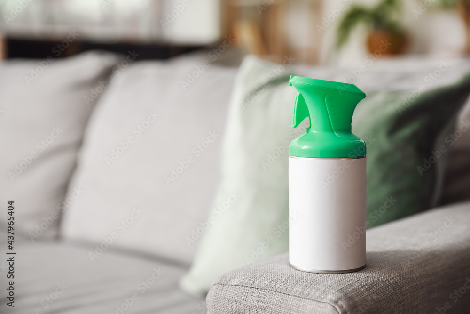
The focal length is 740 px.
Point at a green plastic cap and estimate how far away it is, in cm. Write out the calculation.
Position in the image: (325, 118)
Edge pixels: (317, 80), (334, 157)
Apparent span = sqrt((334 - 317)**2 + (157 - 80)**2) = 79 px
True span ~ 6.7 cm
Depth = focal length * true span / apparent span = 740 * 6.7 / 79 = 62.8 cm
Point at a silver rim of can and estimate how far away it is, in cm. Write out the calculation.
Position in the image: (327, 271)
Edge pixels: (289, 264), (363, 268)
Apparent span = sqrt((363 - 289)**2 + (268 - 264)**2) = 74 px
True span ~ 6.3 cm
Depth = focal length * true span / apparent span = 740 * 6.3 / 74 = 63.0 cm
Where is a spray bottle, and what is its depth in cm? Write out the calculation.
Position in the image: (326, 180)
Edge pixels: (322, 80), (329, 272)
Apparent span = sqrt((329 - 322)**2 + (272 - 80)**2) = 192 px
True span ~ 16.3 cm
Depth = focal length * true span / apparent span = 740 * 16.3 / 192 = 62.8 cm
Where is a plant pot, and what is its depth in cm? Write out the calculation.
Position in the image: (386, 42)
Edge pixels: (367, 43), (405, 42)
Apparent span = sqrt((405 - 367)**2 + (43 - 42)**2) = 38 px
True span ~ 15.6 cm
Depth = focal length * true span / apparent span = 740 * 15.6 / 38 = 303.8 cm
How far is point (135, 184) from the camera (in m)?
1.095
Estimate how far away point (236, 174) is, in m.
0.885
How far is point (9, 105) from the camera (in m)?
1.326
